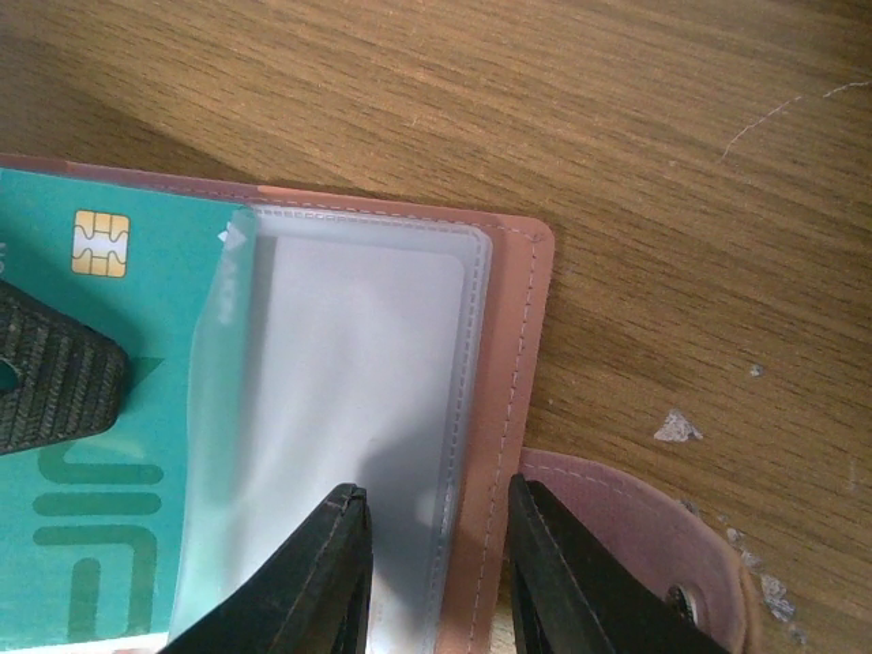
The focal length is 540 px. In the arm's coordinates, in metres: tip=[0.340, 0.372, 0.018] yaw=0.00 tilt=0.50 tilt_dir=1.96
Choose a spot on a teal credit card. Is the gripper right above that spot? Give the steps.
Teal credit card: at (131, 262)
Where the gripper would land: (442, 509)
Error right in the image ≈ -0.054 m
Error up in the image ≈ 0.045 m
Image right, in the arm's axes = (cos(yaw), sin(yaw)) = (cos(0.00), sin(0.00)) = (1.000, 0.000)
Image up, in the arm's axes = (-sin(yaw), cos(yaw)) = (0.000, 1.000)
Move = error right × image right + error up × image up = -0.054 × (1.000, 0.000) + 0.045 × (0.000, 1.000) = (-0.054, 0.045) m
Goal = tip + move = (0.340, 0.372) + (-0.054, 0.045) = (0.286, 0.417) m
Distance to move = √((-0.054)² + 0.045²) = 0.070 m
Lined up (within 0.02 m)? 0.070 ≥ 0.02, so no
